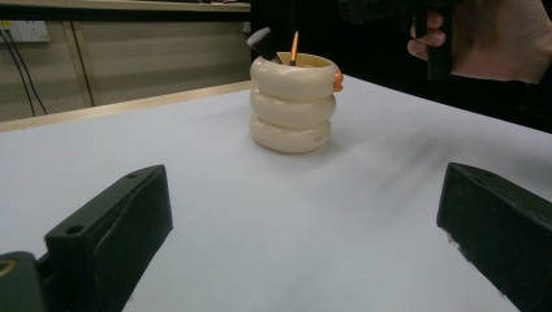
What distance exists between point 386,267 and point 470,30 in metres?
0.257

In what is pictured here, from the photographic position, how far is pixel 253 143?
1.136 ft

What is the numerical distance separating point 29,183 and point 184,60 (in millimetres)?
1471

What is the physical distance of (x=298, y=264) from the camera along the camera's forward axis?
19.8 cm

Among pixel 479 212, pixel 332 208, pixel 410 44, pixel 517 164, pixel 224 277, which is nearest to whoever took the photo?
pixel 479 212

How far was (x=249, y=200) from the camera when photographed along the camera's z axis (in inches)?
9.99

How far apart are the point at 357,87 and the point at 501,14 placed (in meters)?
0.333

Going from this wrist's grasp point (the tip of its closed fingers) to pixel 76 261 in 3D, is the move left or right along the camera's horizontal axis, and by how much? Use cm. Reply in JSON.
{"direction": "left", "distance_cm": 4.9}

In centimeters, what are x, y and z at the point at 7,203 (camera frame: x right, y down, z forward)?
(-21.7, 3.8, 22.6)

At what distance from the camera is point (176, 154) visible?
1.024ft

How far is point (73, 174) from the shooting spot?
0.265 m

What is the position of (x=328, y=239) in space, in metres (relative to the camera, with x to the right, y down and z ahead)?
(0.041, 0.065, 0.220)

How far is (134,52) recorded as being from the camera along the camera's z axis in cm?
138.1

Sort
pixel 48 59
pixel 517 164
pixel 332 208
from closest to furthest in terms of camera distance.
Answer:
pixel 332 208, pixel 517 164, pixel 48 59

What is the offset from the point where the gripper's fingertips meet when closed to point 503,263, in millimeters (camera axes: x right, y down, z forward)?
(46, 19, -46)

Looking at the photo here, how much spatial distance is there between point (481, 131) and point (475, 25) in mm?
213

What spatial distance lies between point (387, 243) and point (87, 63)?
4.857 ft

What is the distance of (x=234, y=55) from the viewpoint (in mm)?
1807

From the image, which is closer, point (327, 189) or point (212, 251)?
point (212, 251)

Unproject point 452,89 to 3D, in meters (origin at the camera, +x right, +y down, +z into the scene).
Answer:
(0.513, -0.196, 0.815)

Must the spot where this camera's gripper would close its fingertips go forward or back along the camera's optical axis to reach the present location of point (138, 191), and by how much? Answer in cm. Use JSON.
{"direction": "back", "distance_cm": 4.0}

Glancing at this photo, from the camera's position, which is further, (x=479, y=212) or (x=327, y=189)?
(x=327, y=189)

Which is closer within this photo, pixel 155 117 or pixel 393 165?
pixel 393 165

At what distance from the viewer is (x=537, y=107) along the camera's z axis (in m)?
0.285

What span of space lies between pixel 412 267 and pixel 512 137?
363 mm

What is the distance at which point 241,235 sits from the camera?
21.6 cm

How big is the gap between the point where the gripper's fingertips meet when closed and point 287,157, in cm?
21.0
